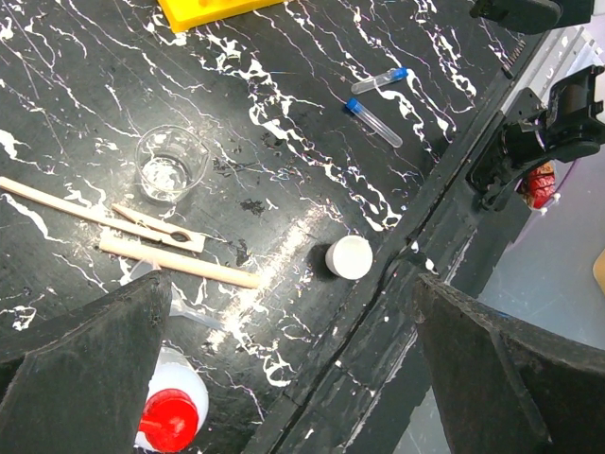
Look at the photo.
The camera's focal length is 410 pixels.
> You're trying to reach the red-nozzled squeeze bottle at pixel (172, 407). Move left or right?
left
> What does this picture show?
A robot gripper is held over a black marble-patterned surface with lab-style items on it, including clear tubes with blue caps, a clear glass container and wooden tools.
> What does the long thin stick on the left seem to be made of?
Light-coloured wood
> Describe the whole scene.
A dark surface with white marble-like veins holds a clear glass container, two clear tubes with blue caps, some wooden items, a small white-topped object and a bottle with a red top. Part of something yellow is visible at the top edge, and the dark fingers of a gripper reach in from the bottom. On the right, beyond the edge of the surface, there is black mechanical equipment and a pale floor-like area.
